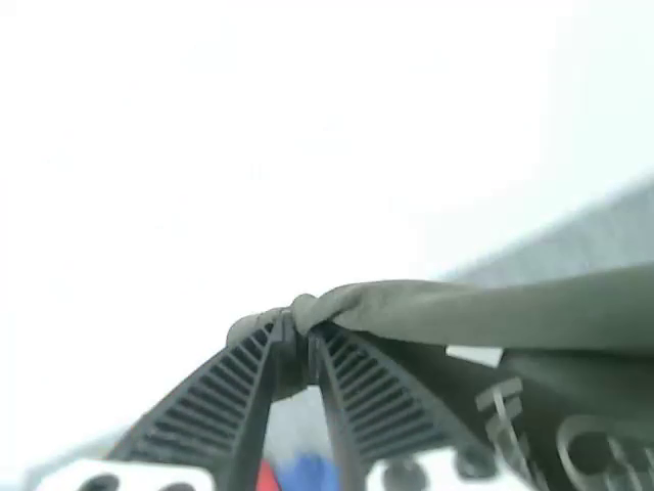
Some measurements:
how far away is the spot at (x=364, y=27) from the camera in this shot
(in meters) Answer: 0.434 meters.
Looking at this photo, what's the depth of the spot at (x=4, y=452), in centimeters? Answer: 56.8 centimeters.
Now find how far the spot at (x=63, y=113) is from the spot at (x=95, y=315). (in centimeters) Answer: 22.0 centimeters.
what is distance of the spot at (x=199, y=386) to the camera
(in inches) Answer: 3.8 inches.
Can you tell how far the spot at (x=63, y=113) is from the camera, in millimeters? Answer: 408 millimeters.
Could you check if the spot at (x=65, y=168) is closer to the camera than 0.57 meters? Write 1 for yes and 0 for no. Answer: 1
